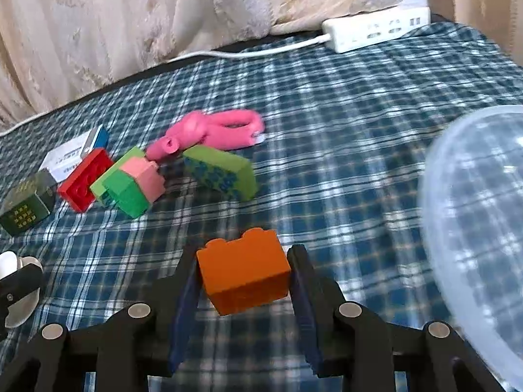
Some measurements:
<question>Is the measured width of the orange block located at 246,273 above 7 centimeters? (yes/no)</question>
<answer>no</answer>
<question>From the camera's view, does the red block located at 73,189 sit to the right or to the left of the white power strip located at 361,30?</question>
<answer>left</answer>
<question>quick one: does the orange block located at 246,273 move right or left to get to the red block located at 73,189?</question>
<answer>left</answer>
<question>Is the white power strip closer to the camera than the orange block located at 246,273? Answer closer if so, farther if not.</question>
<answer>farther</answer>
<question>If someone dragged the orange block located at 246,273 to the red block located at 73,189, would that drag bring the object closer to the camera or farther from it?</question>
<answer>farther</answer>
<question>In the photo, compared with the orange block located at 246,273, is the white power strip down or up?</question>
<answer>up</answer>
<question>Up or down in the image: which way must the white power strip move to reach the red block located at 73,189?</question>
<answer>down</answer>
